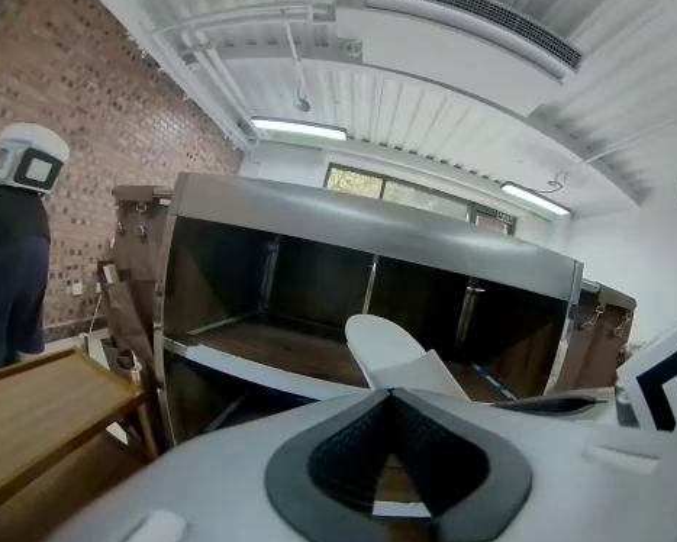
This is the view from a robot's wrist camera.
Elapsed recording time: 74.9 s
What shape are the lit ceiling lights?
Long and rectangular
From this vantage point, how far off is the surface at (406, 394), in m?
0.09 meters
ok so the surface at (274, 144) and the spot near (389, 349), which one is further away from the camera in this shot
the surface at (274, 144)
Need to know the nearer one: the surface at (341, 132) or the surface at (315, 119).
the surface at (341, 132)
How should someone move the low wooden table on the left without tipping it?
Keep it level with both hands
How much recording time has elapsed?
74.9 s
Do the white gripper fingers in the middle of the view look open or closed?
Open
